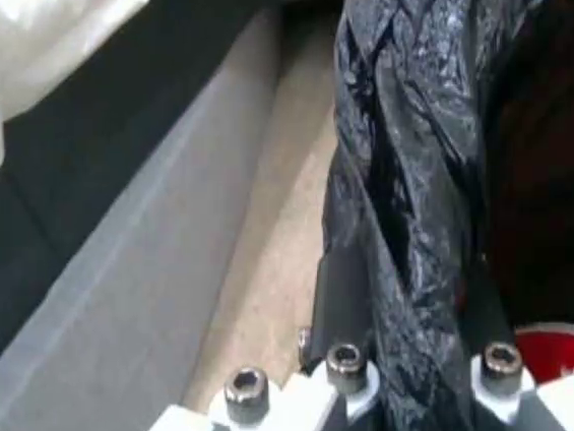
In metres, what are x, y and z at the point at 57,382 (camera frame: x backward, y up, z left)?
(-0.454, -0.109, 0.197)

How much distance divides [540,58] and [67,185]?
18.30 inches

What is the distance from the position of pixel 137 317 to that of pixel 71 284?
0.07 metres

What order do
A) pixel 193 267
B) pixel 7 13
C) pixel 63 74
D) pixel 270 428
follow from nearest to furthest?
pixel 270 428, pixel 7 13, pixel 63 74, pixel 193 267

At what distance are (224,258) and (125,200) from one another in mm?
175

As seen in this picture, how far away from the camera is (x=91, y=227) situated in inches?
20.97

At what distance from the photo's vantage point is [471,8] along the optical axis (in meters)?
0.11

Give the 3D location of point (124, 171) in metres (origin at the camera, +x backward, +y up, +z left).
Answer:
(-0.572, 0.036, 0.174)

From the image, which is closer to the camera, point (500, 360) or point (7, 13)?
point (500, 360)

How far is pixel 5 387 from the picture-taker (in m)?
0.42

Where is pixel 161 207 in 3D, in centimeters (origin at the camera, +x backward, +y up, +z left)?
(-59.0, 0.6, 14.1)

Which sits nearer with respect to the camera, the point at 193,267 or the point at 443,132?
the point at 443,132

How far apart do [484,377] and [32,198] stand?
0.46 metres

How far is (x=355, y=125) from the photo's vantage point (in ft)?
0.38

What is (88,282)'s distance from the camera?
1.630 feet

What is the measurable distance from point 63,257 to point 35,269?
0.100ft

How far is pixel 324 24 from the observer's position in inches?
50.14

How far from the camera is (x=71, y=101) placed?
514 millimetres

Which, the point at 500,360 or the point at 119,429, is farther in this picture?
the point at 119,429

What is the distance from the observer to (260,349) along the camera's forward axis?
614 millimetres

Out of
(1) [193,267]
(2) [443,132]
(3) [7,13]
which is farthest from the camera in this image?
(1) [193,267]

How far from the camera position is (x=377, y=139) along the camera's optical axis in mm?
113

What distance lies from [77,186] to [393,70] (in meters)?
0.46
